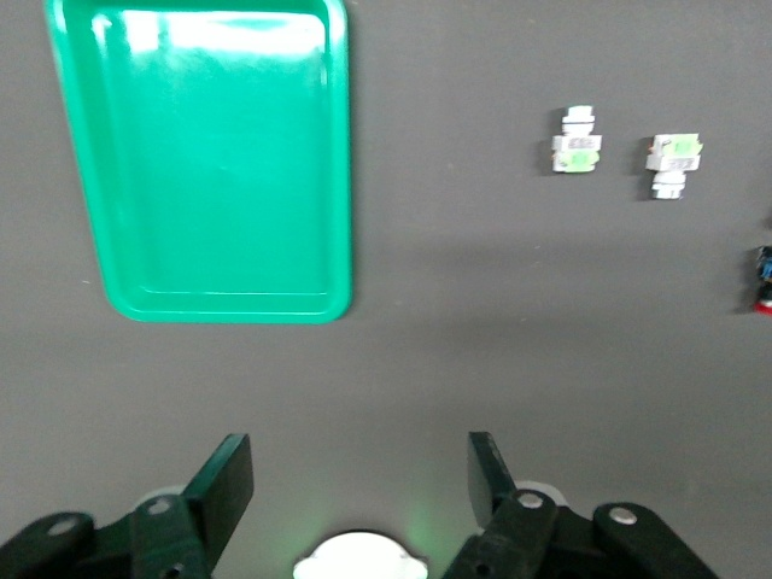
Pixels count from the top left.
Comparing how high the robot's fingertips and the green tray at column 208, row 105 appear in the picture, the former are lower.
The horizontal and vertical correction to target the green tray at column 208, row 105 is 6.8 inches left and 8.8 inches up.
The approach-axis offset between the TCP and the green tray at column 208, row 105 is 12.6 inches.
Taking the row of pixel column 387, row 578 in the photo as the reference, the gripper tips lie above it.
